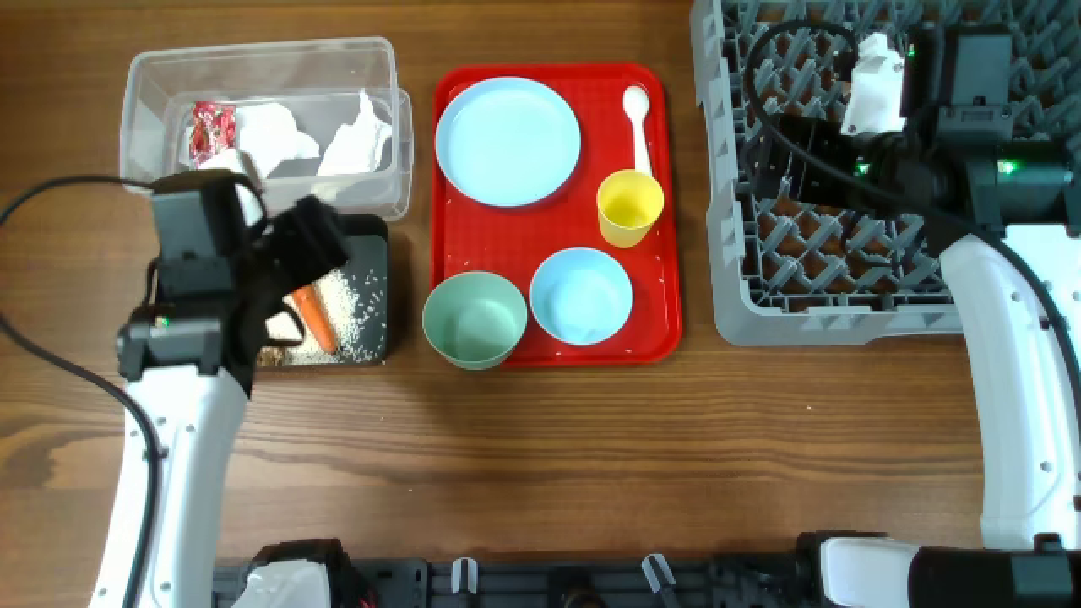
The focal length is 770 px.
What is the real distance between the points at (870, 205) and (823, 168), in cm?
4.9
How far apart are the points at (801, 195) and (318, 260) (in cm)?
40.7
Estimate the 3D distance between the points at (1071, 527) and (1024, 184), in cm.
19.0
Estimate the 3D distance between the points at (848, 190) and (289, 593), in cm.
54.1
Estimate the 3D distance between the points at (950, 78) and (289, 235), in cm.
51.3
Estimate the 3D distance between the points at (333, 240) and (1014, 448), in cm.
53.2
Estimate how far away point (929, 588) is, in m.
0.47
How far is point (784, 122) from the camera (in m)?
0.61
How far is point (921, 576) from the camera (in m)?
0.47
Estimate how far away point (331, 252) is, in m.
0.69
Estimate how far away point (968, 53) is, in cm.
48.6
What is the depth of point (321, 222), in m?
0.68
